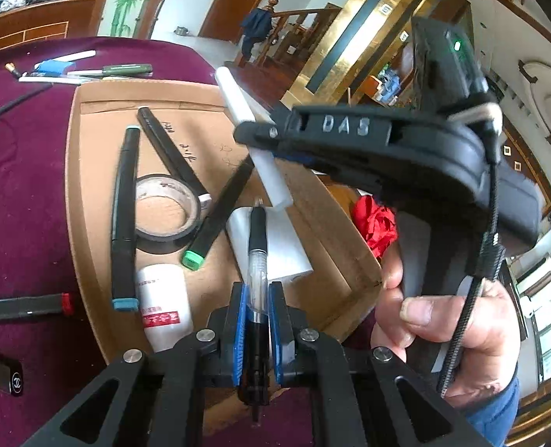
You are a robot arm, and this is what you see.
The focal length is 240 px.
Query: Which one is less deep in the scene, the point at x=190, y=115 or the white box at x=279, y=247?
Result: The white box at x=279, y=247
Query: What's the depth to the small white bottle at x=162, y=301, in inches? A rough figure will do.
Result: 4 in
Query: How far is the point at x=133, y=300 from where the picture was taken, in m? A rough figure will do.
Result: 0.10 m
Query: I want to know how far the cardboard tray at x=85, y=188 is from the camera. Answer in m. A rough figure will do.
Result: 0.14 m
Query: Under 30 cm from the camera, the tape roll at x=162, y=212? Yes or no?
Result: Yes
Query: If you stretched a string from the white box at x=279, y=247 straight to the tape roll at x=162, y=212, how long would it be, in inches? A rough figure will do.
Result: 4 in
